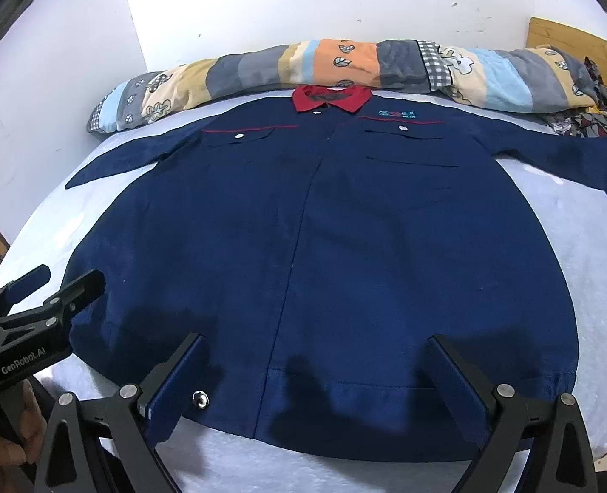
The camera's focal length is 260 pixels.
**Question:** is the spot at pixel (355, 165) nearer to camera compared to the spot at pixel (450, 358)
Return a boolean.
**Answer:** false

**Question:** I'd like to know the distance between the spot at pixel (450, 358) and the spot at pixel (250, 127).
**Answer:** 42.7 centimeters

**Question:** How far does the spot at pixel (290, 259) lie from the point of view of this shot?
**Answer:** 21.5 centimeters

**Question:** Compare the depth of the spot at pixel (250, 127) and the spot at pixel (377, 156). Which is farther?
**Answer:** the spot at pixel (250, 127)

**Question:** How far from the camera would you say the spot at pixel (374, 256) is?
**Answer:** 20.6 centimeters

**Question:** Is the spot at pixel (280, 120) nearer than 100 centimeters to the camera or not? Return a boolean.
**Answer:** true

